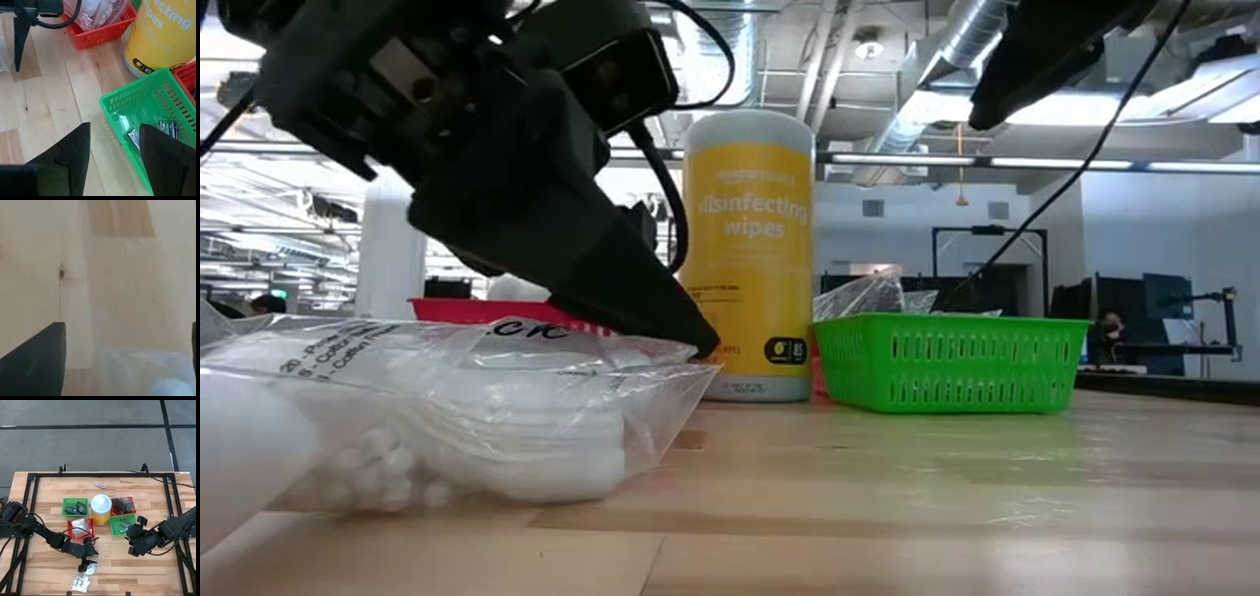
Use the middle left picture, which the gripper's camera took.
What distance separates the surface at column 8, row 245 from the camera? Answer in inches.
7 in
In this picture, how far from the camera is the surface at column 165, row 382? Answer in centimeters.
14 cm
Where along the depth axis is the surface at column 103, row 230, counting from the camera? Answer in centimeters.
18 cm
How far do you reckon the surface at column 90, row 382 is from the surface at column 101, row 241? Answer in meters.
0.08 m
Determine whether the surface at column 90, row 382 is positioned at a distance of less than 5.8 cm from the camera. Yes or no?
No
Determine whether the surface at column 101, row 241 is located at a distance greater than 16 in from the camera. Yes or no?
No
